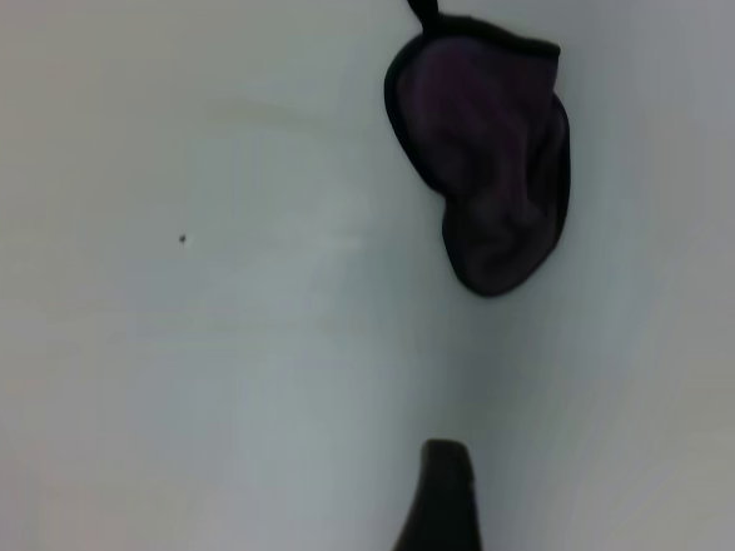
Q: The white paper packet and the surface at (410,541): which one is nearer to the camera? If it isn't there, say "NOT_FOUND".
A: NOT_FOUND
Q: At what distance from the camera does the surface at (413,287) appear (centimetres)?
A: The depth is 48.2 cm.
Q: What depth does the camera see the surface at (472,31) at (centimetres)?
A: Estimated at 46.7 cm.
Q: How far does the camera sit from the rag (centimetres)? If it isn't there, say "NOT_FOUND".
A: Somewhere near 45.6 cm.
